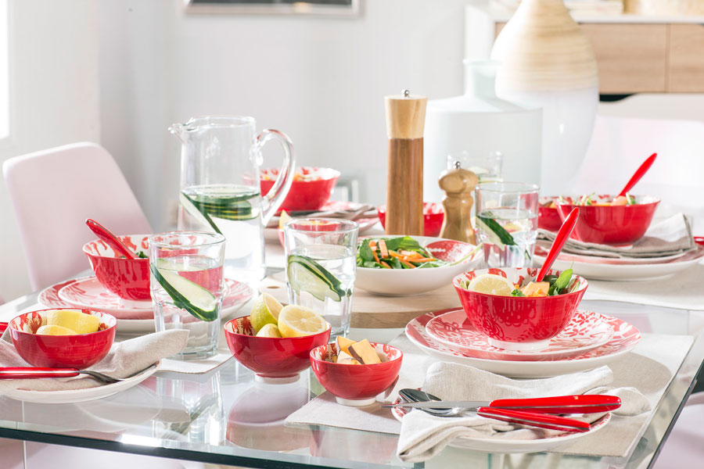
For pixel (55,270) versus the beige linen napkin at (493,388), closer to the camera is the beige linen napkin at (493,388).
In camera coordinates, the wooden salt mill at (405,163) has a depth of 2.10 metres.
A straight line from the red patterned plate at (519,366) to the glass pitcher at (230,187) would be 0.58 metres long.
From the viewpoint of this photo, the glass pitcher at (230,187) is 1.94 metres away.
From the lens, the red patterned plate at (519,366) is about 1.54 metres away.
